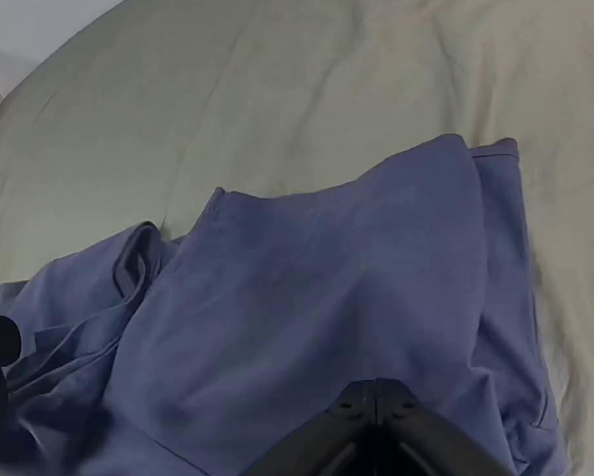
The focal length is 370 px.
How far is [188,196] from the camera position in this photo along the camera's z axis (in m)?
0.28

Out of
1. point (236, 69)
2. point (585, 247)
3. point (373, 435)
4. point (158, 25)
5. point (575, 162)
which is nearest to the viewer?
point (373, 435)

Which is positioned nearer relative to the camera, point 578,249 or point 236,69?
point 578,249

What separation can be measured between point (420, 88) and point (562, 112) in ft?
0.34

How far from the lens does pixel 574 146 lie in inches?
6.94

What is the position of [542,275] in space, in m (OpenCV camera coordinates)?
(0.118, 0.019, 0.152)

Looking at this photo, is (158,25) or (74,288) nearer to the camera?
(74,288)

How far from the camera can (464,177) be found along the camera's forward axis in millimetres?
158

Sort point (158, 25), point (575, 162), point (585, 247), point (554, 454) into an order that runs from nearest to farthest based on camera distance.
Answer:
1. point (554, 454)
2. point (585, 247)
3. point (575, 162)
4. point (158, 25)

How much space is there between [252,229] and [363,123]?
0.359ft

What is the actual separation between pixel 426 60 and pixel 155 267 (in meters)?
0.25

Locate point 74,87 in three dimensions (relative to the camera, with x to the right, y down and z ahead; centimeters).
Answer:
(-42.0, -26.3, 57.6)

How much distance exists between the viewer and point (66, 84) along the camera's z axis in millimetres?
618

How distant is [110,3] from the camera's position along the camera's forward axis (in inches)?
35.56

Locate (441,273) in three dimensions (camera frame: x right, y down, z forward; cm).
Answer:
(5.4, 1.4, 13.3)

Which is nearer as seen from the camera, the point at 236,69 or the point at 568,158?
the point at 568,158

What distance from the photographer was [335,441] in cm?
7.4

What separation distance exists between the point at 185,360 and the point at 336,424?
11.6 centimetres

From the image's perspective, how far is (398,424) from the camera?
0.249ft

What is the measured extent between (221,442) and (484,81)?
10.86 inches

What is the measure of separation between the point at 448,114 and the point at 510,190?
0.09 meters

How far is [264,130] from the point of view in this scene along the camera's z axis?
0.922 feet

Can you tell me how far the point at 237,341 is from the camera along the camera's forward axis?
171 millimetres
